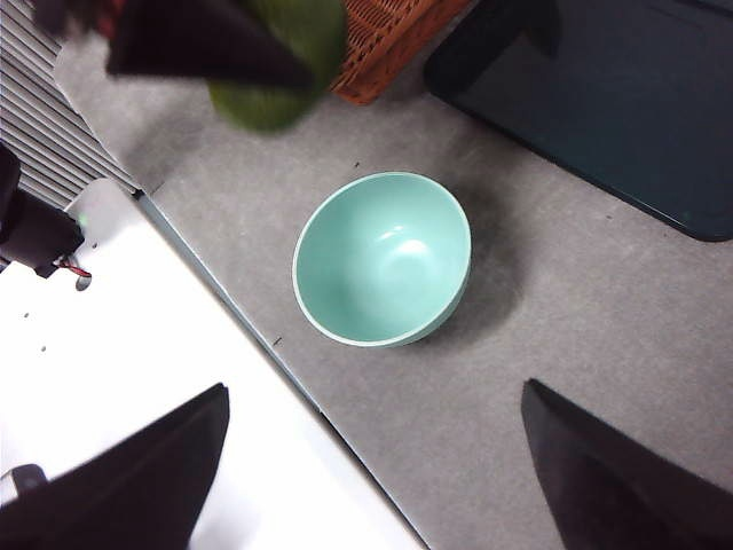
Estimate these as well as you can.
Figure out the depth difference between pixel (x=167, y=309) and the closer pixel (x=567, y=282) -> 10.8 centimeters
Tell me how far into the scene pixel (x=447, y=416) sits, measured from the camera. -> 32.8 centimeters
From the camera, how far is pixel (x=707, y=254)? -> 30.9 centimeters
How far off is pixel (x=446, y=389) from whoever took this picture? -> 33.5 centimeters
